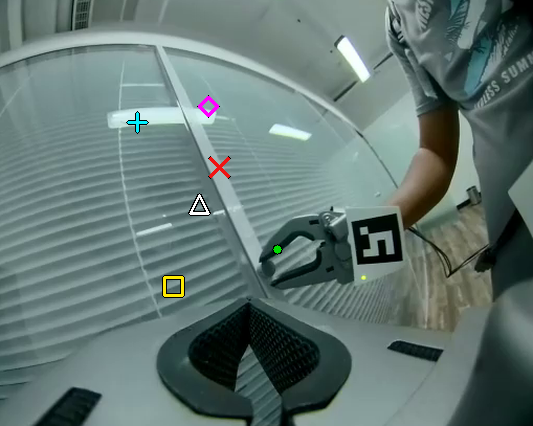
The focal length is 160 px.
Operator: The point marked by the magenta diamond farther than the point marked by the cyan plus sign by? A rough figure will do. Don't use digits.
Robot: nineteen centimetres
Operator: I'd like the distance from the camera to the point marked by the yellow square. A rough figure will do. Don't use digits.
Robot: twenty centimetres
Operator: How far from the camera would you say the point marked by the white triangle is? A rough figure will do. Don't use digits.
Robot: twenty-nine centimetres
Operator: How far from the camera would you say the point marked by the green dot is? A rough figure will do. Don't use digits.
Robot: twenty-four centimetres
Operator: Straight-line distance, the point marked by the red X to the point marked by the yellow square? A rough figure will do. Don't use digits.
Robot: twenty-eight centimetres
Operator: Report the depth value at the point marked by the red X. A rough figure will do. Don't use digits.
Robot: thirty-six centimetres
